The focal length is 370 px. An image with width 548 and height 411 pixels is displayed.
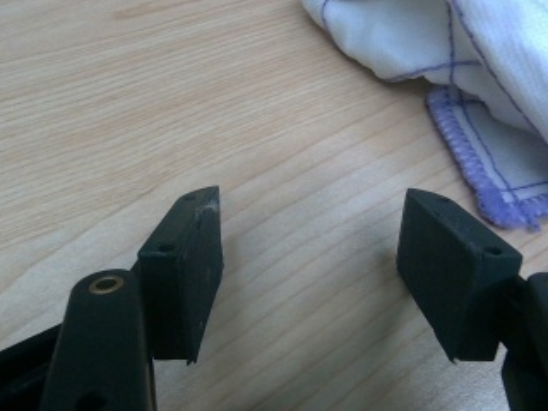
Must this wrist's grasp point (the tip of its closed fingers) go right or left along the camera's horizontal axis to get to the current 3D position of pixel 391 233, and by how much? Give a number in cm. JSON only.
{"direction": "right", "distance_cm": 2.5}

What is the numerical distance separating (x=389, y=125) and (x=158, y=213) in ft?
0.277

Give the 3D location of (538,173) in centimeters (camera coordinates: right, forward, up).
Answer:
(8.6, 11.9, 1.0)

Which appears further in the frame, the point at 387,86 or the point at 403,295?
the point at 387,86

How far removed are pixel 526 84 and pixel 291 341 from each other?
9.4 centimetres

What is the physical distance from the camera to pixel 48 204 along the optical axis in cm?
11.7

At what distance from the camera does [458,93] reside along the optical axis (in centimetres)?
13.2

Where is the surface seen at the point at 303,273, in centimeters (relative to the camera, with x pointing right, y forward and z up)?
(0.9, 10.6, -1.9)

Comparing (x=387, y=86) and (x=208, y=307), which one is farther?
(x=387, y=86)

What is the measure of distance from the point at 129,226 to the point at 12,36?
110mm

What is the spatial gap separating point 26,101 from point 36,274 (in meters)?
0.071

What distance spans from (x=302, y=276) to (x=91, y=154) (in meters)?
0.082

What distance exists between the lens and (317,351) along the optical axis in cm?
9.6

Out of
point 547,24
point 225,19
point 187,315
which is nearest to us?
point 187,315

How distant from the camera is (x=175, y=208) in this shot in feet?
0.281

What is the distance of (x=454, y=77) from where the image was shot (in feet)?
0.398

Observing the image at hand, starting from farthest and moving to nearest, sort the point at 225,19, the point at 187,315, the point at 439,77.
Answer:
the point at 225,19 → the point at 439,77 → the point at 187,315

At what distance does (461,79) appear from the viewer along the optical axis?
120mm

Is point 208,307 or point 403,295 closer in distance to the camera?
point 208,307

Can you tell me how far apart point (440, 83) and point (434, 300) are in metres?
0.082

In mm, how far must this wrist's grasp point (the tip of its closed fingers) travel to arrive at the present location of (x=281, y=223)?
9

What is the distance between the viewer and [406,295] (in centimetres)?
10.3

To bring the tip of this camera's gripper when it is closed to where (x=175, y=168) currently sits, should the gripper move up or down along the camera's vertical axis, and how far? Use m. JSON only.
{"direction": "up", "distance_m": 0.020}

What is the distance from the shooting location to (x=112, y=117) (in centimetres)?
13.5

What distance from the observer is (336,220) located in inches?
4.50

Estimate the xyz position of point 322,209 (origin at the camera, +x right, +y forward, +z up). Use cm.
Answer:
(1.5, 11.6, -0.1)

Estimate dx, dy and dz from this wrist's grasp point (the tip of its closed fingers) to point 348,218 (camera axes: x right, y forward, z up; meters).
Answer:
(0.012, 0.001, 0.004)
